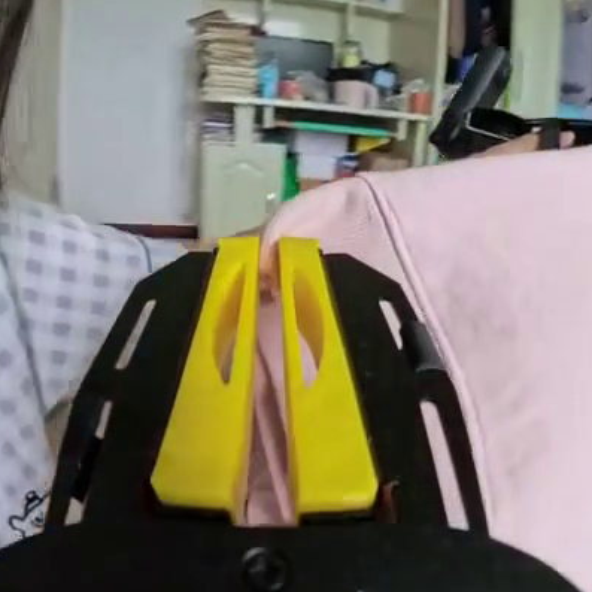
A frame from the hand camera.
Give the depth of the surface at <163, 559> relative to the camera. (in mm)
49
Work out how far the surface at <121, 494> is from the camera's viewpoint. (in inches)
2.4
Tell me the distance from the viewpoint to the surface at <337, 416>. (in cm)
7.4
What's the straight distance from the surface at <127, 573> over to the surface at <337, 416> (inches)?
1.7
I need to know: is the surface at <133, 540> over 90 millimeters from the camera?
no
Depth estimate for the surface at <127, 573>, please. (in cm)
4.7
